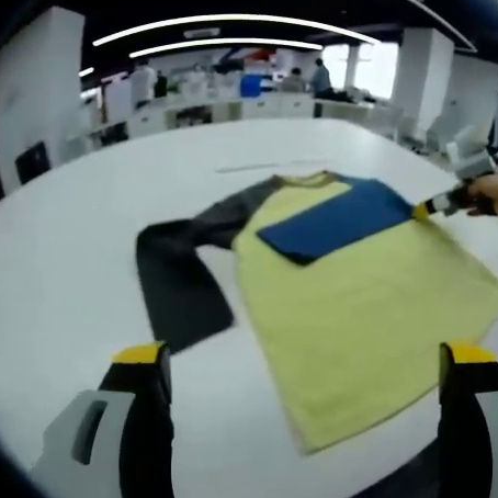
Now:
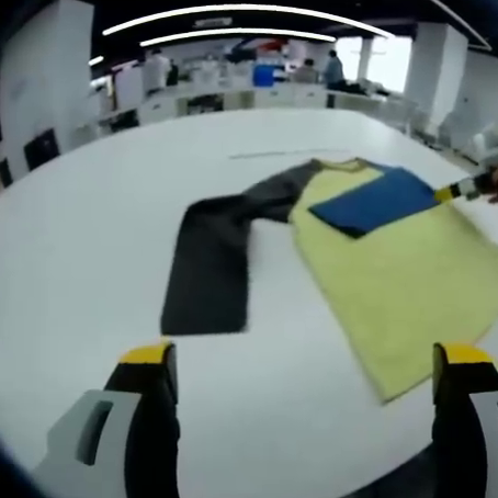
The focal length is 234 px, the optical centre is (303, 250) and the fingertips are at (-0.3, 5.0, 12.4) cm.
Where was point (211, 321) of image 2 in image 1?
[184, 337]
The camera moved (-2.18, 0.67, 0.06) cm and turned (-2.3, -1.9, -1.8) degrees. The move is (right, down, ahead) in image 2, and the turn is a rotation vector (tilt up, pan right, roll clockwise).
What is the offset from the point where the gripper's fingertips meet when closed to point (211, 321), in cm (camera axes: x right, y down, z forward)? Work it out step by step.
Same point in image 1: (184, 337)
Lens distortion: too large to triangulate
Estimated depth ~ 20.2 cm
Right of the camera ~ -8.6 cm
Down from the camera ~ 6.7 cm
From the fingertips = (right, down, depth) - fingertips = (-8.6, 6.7, 20.2) - (-0.3, 5.0, 12.4) = (-8.3, 1.7, 7.8) cm
Between the fingers? no
